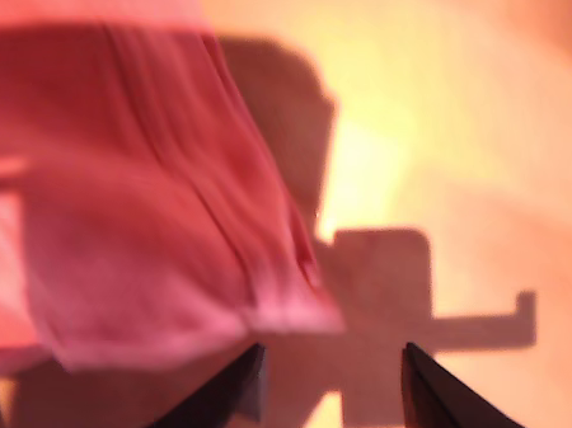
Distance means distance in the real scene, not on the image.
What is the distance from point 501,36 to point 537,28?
1.2 cm

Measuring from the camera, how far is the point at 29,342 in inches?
6.90

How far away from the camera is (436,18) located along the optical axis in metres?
0.18

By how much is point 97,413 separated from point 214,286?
0.05m

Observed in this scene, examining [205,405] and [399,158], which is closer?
[205,405]

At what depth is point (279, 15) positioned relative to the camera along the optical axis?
0.576ft

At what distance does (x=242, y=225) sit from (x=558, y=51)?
0.376ft

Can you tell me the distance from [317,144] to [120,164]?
0.06 m

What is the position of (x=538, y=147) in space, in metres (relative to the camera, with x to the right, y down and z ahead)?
(0.081, -0.021, 0.183)

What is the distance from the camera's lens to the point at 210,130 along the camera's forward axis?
0.18 metres

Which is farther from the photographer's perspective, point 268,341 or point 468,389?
point 268,341

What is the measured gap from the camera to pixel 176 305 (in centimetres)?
17.8

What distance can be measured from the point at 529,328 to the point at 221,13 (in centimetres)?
13.9

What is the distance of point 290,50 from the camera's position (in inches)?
6.93

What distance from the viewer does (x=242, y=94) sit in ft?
0.58

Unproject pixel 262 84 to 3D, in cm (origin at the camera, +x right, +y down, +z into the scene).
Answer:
(-0.7, -3.9, 17.6)

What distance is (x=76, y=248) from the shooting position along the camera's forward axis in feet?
0.57

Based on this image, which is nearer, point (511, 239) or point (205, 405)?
point (205, 405)

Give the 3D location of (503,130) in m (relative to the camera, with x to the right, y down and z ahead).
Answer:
(0.069, -0.027, 0.182)

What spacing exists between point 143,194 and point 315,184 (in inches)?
2.04

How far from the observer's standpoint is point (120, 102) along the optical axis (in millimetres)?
175
